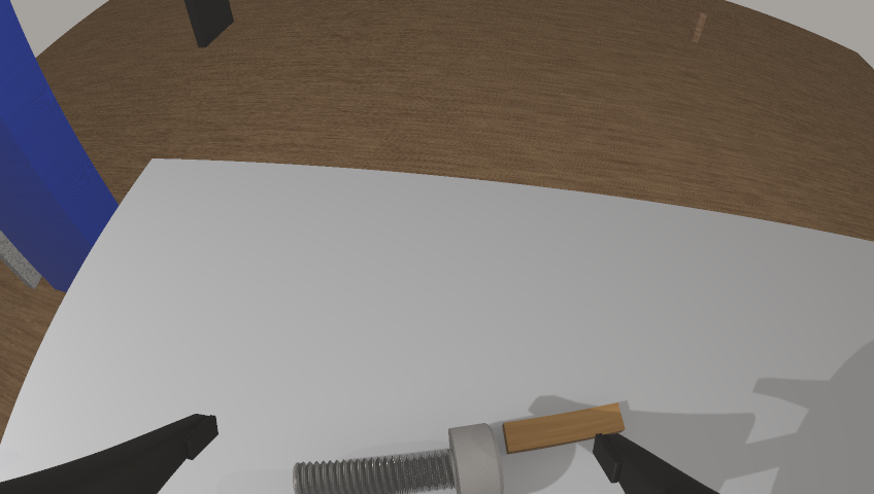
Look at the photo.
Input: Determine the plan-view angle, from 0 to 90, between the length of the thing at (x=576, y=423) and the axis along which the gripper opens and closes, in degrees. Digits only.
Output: 8
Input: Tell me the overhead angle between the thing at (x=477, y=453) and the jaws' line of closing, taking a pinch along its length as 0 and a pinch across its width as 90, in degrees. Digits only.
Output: 10
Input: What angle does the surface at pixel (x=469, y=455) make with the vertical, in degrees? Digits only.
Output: 85
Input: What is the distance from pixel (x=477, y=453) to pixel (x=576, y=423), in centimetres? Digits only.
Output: 6.5
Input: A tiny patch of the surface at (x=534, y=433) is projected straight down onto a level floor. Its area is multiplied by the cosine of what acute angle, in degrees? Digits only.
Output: 0
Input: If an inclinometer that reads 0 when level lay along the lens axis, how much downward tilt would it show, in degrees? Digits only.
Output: 52
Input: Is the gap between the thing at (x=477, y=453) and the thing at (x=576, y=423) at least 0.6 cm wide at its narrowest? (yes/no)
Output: yes
